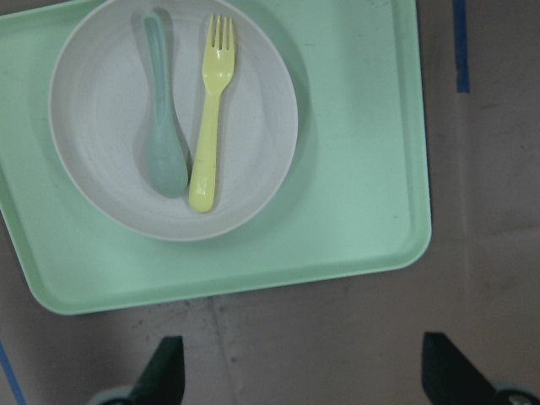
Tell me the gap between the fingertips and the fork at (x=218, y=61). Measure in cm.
The straight-line distance between the gripper tips and the fork at (x=218, y=61) is 23.1cm.

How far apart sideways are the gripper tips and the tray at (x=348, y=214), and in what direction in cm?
The left-right offset of the tray at (x=348, y=214) with respect to the end effector is 5.4cm right.

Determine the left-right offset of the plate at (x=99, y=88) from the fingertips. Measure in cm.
Measured left/right from the fingertips, the plate at (x=99, y=88) sits 15.4cm left.

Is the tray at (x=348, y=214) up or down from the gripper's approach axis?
In the end effector's frame, pointing straight at the tray at (x=348, y=214) requires the gripper to move up.

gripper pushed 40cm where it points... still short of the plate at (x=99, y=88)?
No.

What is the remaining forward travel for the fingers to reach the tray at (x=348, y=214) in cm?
Counting only the direction the gripper points, the tray at (x=348, y=214) is ahead of the jaw tips by 19.3cm.

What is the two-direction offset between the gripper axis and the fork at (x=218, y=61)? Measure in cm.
To center the fork at (x=218, y=61) on the tool axis, the gripper moves 5.6cm left and 15.4cm up.

